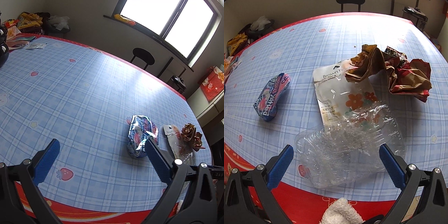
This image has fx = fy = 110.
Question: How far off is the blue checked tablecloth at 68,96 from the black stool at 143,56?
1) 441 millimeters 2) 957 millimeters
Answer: 2) 957 millimeters

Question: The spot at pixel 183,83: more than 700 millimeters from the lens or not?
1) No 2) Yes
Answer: 2) Yes

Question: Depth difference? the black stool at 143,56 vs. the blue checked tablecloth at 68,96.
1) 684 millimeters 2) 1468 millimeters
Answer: 1) 684 millimeters

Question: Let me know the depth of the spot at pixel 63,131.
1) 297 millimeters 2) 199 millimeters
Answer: 2) 199 millimeters

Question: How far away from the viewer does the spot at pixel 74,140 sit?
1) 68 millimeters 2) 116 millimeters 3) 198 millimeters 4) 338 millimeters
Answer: 3) 198 millimeters

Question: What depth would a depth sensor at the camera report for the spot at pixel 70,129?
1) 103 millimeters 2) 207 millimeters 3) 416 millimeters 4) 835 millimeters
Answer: 2) 207 millimeters

